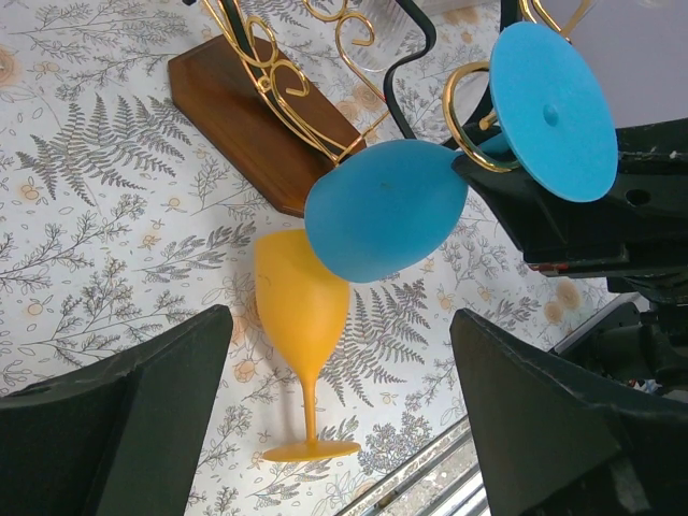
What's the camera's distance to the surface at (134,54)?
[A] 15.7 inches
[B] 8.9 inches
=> [A]
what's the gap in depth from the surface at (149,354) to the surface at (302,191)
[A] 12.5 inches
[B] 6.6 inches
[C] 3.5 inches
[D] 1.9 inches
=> [A]
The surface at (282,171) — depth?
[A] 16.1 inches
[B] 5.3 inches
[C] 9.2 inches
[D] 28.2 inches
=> [A]
